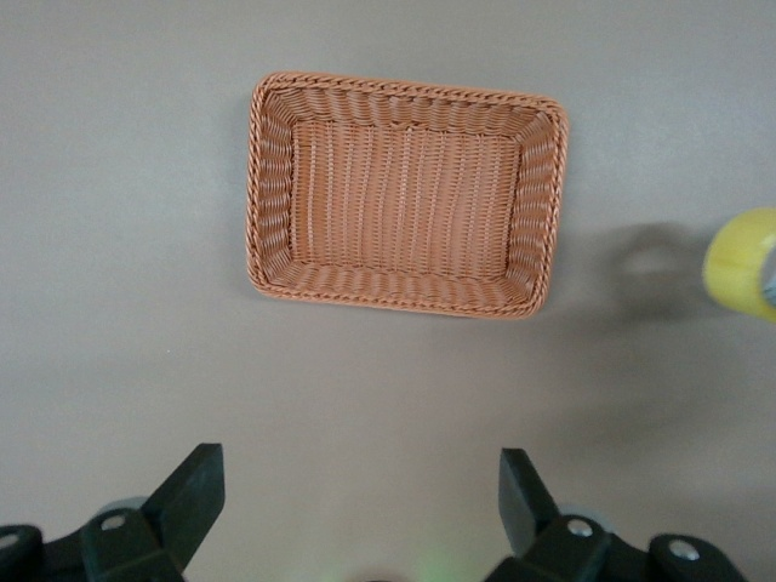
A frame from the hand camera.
1. If the tape were pushed a little toward the left edge of the frame, would it get farther from the centre?
A. no B. yes
A
2. To push the tape aside, should the gripper travel along the left or right part of the frame?
A. right B. left
A
